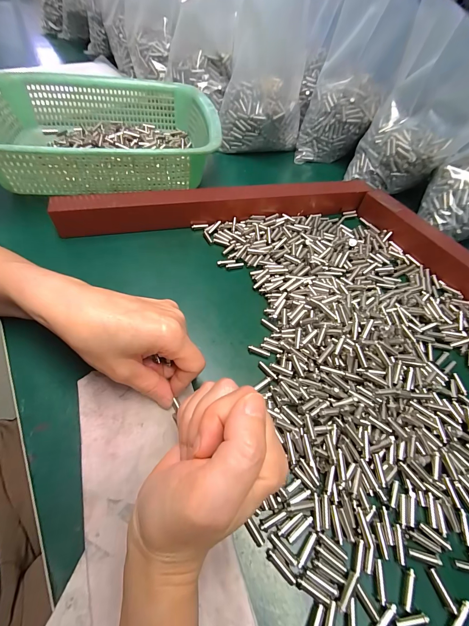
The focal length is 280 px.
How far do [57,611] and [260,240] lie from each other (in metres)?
0.341

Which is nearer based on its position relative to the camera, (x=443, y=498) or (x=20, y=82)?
(x=443, y=498)

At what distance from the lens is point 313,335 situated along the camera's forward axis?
10.28 inches

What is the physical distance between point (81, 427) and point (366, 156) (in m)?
0.481

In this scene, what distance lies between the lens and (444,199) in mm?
352

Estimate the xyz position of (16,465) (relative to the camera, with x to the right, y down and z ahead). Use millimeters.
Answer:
(-264, 181, 358)

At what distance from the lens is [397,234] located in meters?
0.368

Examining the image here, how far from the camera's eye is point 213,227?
352 mm

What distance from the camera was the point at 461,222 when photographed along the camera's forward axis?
0.346m

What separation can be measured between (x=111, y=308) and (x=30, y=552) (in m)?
0.349

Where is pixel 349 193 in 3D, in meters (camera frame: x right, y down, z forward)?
(0.158, -0.167, 0.379)

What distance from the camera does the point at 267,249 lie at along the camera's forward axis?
0.342 meters

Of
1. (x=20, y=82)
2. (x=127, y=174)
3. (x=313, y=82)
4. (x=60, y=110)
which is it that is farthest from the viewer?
(x=313, y=82)

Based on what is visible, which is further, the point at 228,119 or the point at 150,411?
the point at 228,119

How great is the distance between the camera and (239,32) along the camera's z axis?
0.422 meters

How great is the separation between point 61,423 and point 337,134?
51.2cm

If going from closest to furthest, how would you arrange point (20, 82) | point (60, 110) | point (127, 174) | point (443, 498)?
point (443, 498)
point (127, 174)
point (20, 82)
point (60, 110)

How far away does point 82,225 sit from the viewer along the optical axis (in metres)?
0.317

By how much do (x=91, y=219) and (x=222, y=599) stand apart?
34.1cm

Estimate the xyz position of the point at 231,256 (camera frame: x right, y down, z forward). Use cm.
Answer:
(-0.4, -6.8, 33.0)

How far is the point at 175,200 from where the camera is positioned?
32.4cm

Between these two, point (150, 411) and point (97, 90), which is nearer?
point (150, 411)

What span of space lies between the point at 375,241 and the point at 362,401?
22.0 cm
